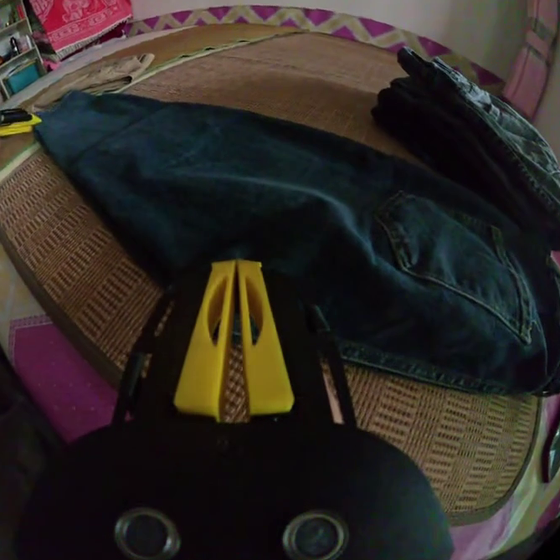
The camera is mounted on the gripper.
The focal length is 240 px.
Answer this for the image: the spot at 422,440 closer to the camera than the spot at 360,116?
Yes.
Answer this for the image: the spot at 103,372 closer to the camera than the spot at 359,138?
Yes.
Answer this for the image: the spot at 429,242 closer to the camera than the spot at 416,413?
No.
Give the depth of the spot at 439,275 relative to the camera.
The depth is 6.5 inches.
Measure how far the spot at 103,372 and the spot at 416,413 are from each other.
Roughly 9.8 inches.
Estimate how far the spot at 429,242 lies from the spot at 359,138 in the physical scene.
It's about 9.4 inches.
